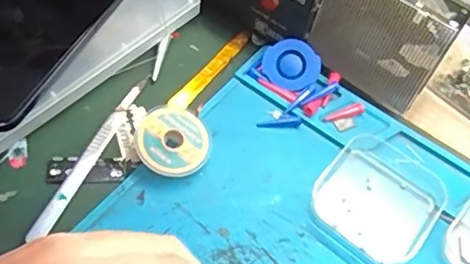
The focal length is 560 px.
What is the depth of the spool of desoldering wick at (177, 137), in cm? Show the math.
Edge pixels: (134, 141), (210, 141)
True span ≈ 4.5 cm
Span in pixels = 210 - 134 = 76 px
Distance = focal length × true span / span in pixels = 560 × 4.5 / 76 = 33.2 cm
